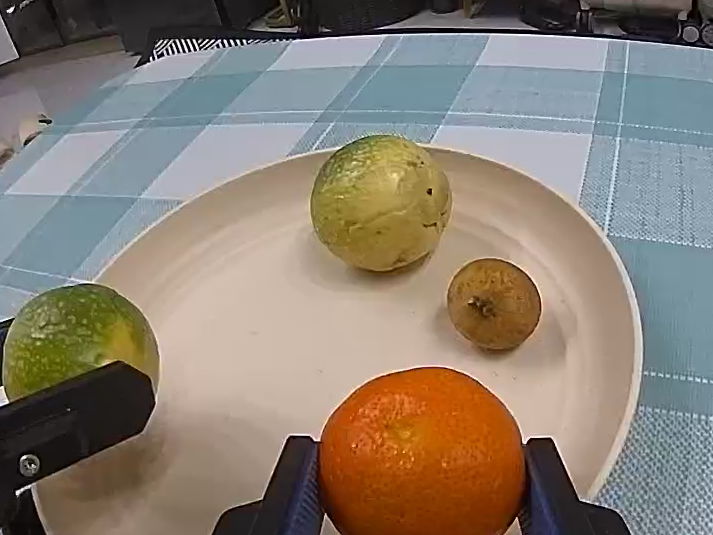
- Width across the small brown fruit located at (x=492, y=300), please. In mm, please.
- 28 mm
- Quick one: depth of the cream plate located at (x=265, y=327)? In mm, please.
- 220 mm
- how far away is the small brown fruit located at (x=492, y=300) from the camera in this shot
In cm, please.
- 17.8 cm
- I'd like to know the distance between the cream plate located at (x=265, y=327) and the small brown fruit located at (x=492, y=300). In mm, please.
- 89 mm
